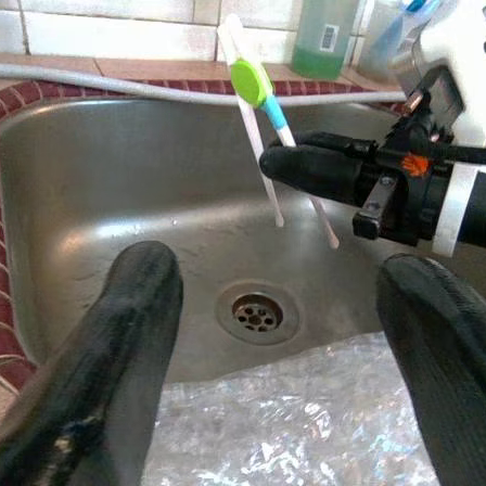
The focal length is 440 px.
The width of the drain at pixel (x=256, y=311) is 8.4 cm.
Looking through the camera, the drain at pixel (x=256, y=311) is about 43.7 cm away.
